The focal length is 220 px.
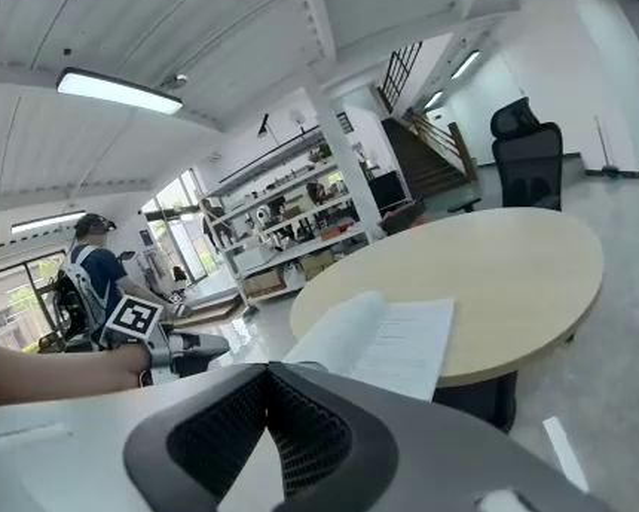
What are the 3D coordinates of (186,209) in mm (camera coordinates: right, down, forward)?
(-3394, -1248, 5082)

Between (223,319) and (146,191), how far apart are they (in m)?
2.884

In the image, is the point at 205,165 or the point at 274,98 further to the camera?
the point at 205,165

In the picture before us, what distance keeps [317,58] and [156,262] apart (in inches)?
210.27

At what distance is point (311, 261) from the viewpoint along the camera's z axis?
2.857 m

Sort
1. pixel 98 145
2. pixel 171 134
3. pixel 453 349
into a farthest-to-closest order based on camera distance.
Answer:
pixel 171 134 > pixel 98 145 > pixel 453 349

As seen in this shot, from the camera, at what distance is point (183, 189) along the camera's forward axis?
5.032 meters

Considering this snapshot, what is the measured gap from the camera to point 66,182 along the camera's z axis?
1.823 metres

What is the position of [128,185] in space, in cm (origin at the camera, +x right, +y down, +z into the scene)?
(-333.5, -131.0, 300.6)

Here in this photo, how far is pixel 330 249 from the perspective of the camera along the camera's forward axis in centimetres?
282.4

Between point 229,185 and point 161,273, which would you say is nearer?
point 229,185

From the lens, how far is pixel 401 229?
2437 millimetres

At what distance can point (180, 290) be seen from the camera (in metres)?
4.952

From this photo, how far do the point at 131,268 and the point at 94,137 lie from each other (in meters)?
3.526

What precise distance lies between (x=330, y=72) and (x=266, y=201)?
202.7 cm

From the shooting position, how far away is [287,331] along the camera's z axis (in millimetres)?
2213

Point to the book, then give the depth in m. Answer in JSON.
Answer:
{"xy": [381, 338], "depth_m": 0.445}

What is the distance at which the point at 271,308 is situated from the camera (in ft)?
9.795
